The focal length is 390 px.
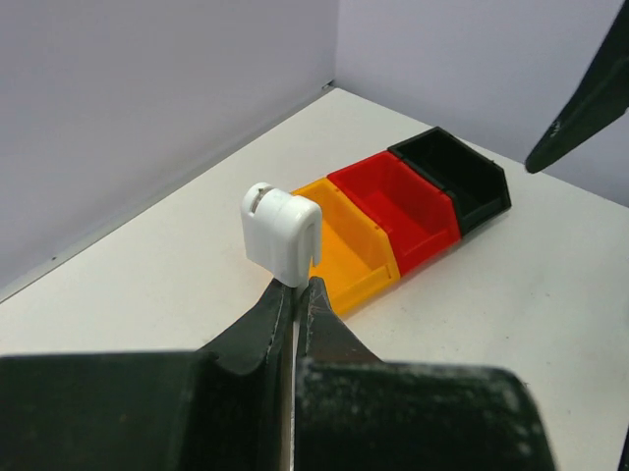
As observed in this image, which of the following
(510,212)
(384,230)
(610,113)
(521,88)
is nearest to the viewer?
(610,113)

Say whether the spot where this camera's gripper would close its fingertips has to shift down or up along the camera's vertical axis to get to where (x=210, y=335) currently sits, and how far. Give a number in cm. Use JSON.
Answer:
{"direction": "down", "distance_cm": 10.5}

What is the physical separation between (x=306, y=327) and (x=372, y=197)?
0.583 metres

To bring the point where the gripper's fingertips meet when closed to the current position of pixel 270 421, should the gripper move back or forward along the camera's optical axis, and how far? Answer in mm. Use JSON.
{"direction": "back", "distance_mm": 90}

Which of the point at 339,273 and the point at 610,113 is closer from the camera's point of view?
the point at 610,113

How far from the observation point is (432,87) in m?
0.799

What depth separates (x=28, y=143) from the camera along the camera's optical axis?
0.485m

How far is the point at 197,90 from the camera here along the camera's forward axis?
64.9 centimetres

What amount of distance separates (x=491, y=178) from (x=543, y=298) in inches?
7.75

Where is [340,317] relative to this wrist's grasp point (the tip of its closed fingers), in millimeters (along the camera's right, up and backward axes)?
(42, -86, -365)

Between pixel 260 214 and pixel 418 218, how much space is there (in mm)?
535

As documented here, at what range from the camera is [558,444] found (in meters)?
0.417

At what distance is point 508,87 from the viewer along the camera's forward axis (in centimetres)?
70.6

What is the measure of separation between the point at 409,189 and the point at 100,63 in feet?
1.538

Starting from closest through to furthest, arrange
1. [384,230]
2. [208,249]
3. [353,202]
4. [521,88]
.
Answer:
1. [384,230]
2. [353,202]
3. [208,249]
4. [521,88]

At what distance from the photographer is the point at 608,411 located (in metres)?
0.440

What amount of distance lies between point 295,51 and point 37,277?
62.1 centimetres

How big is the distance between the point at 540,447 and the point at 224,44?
0.724 metres

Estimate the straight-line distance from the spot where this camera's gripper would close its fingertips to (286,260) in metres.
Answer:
0.034

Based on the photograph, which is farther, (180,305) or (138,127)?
(138,127)

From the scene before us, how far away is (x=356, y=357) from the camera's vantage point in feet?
0.231

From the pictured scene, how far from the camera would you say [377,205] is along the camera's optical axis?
649 mm

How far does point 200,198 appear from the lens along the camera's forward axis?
656 mm

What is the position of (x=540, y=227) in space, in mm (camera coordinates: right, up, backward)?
(372, 21, -627)

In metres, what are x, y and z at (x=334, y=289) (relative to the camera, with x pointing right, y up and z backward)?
(0.031, -0.070, -0.538)

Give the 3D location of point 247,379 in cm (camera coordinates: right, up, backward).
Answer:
(-0.7, -1.5, -4.2)

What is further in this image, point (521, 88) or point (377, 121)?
point (377, 121)
